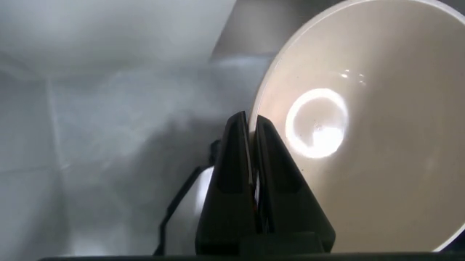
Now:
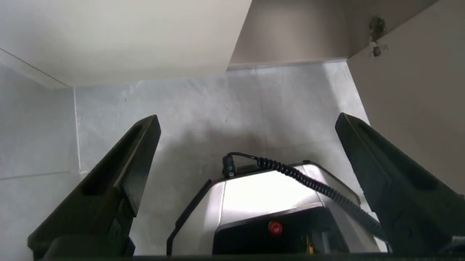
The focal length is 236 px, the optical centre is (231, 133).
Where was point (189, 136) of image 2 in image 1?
[172, 126]
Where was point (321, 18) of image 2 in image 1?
[296, 10]
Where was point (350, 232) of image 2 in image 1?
hidden
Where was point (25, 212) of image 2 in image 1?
[10, 210]
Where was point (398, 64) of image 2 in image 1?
hidden
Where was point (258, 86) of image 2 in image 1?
[237, 76]
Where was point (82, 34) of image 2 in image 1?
[65, 25]
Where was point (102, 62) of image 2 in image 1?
[84, 53]
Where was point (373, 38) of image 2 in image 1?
hidden
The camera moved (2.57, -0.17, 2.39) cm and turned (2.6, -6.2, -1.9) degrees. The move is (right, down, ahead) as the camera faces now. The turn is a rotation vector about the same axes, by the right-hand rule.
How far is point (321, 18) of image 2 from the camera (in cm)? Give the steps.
In image 1: (296, 10)
Lens distortion: small
Without the rotation = (296, 10) rotated by (-2.6, 6.2, 1.9) degrees = (327, 22)
Parallax in x = 327 - 321 = 6 px, too small to triangulate
Estimated depth ≈ 68.5 cm
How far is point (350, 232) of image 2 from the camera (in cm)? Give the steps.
In image 1: hidden, so can't triangulate
Estimated depth ≈ 52.1 cm
